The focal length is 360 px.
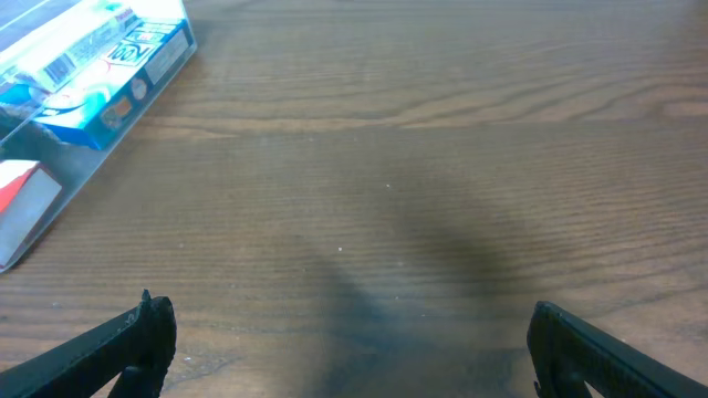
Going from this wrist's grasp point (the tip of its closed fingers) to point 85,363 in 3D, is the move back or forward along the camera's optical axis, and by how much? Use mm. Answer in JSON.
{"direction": "back", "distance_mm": 28}

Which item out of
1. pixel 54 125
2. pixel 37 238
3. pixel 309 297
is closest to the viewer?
pixel 309 297

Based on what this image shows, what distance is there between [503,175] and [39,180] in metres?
0.338

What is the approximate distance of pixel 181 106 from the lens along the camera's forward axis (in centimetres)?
33.9

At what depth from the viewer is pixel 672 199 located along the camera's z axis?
249mm

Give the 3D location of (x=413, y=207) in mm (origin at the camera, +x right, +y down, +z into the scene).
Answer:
(44, 7, 256)

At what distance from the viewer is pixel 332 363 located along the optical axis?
0.195 m

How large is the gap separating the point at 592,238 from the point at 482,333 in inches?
4.06

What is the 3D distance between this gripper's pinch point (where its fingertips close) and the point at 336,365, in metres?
0.115

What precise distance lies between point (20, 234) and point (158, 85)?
17.5cm

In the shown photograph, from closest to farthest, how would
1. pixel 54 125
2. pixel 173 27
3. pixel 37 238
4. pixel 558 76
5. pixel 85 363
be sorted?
pixel 85 363
pixel 37 238
pixel 54 125
pixel 558 76
pixel 173 27

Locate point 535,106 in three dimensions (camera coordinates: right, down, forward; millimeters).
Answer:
(164, -80, 315)

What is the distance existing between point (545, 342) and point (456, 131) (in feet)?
0.772

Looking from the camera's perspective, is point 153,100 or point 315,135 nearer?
point 315,135

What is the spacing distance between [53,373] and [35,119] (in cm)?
31.5

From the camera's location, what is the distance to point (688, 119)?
296 mm

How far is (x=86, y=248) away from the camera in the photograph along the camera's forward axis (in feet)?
0.814

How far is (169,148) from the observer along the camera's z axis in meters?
0.305

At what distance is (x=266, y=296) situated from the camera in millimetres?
220

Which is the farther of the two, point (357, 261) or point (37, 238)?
point (37, 238)

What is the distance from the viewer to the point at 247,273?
0.756ft

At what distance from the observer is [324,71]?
0.363 m

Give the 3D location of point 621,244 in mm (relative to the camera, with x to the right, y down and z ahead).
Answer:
(175, 31, 230)

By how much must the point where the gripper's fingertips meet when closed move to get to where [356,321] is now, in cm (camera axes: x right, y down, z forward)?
(0.4, 3.7, 11.4)

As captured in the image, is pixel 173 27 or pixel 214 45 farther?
pixel 214 45

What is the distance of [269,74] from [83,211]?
20.4cm

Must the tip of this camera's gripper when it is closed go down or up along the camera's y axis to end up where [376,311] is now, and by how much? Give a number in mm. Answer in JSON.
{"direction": "down", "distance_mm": 32}
